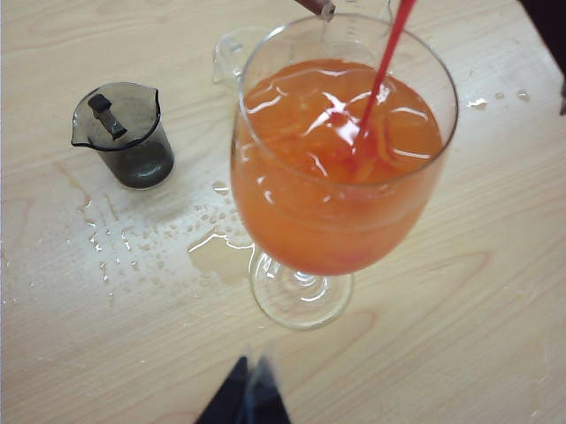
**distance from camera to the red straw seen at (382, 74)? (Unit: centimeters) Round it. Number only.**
14

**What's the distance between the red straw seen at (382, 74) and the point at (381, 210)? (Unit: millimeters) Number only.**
53

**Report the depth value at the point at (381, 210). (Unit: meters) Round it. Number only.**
0.12

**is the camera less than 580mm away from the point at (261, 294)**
yes

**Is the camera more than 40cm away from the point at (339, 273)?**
no

